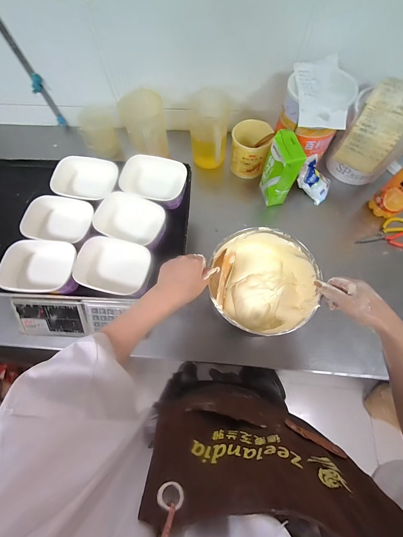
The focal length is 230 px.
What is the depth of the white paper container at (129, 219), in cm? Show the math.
Endpoints: (96, 208), (165, 228)
Real size: about 18.0 cm
Apparent size = sqrt((165 - 96)^2 + (228 - 208)^2) = 72 px
Distance from the camera = focal length * real size / apparent size = 230 * 18.0 / 72 = 57.5 cm
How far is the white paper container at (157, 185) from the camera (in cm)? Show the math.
Endpoints: (123, 166), (184, 189)
Real size: about 17.2 cm
Apparent size = sqrt((184 - 123)^2 + (189 - 166)^2) = 65 px
Distance from the camera = focal length * real size / apparent size = 230 * 17.2 / 65 = 60.9 cm
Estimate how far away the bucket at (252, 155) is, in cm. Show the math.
Endpoints: (252, 119), (252, 179)
Real size: about 20.3 cm
Apparent size = 179 - 119 = 60 px
Distance from the camera = focal length * real size / apparent size = 230 * 20.3 / 60 = 77.8 cm
